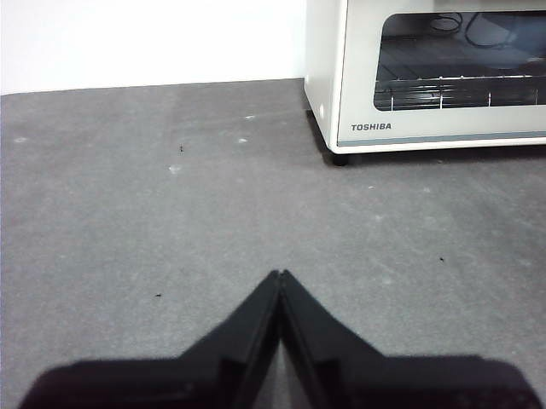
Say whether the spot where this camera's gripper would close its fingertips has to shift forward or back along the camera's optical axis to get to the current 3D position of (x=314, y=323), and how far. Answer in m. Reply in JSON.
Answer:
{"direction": "back", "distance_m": 0.031}

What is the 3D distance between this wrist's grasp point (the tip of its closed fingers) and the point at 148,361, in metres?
0.07

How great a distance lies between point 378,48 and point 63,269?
1.049ft

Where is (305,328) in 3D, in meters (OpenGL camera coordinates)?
(0.006, -0.029, -0.090)

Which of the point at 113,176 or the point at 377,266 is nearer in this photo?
the point at 377,266

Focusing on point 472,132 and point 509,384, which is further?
point 472,132

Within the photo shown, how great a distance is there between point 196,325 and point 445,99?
31.1 cm

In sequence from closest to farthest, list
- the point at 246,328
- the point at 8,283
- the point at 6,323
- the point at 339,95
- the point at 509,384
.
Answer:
the point at 509,384, the point at 246,328, the point at 6,323, the point at 8,283, the point at 339,95

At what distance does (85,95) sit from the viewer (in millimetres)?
619

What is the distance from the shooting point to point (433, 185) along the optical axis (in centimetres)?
39.1

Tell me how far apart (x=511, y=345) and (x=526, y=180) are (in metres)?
0.23

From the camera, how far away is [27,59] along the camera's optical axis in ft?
1.97

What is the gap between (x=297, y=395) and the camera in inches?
3.76

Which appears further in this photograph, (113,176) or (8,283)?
(113,176)

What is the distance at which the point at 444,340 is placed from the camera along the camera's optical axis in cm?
24.1

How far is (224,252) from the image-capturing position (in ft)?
1.01

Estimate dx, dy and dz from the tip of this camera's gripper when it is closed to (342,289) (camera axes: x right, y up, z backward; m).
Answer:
(0.044, -0.031, -0.154)

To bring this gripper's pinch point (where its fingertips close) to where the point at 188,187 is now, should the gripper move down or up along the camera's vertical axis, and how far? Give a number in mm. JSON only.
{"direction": "up", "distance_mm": 48}

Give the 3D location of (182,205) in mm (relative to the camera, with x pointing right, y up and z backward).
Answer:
(-91, -1, -364)

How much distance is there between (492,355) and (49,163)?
1.489 ft

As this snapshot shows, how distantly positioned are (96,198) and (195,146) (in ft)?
0.44

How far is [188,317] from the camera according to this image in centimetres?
25.7

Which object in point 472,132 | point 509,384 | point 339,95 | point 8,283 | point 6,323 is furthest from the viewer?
point 472,132

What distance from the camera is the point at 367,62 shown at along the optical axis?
355 millimetres

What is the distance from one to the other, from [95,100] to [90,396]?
25.10 inches

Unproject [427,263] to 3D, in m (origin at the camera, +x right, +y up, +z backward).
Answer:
(0.114, -0.045, -0.298)

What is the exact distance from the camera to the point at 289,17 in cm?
62.5
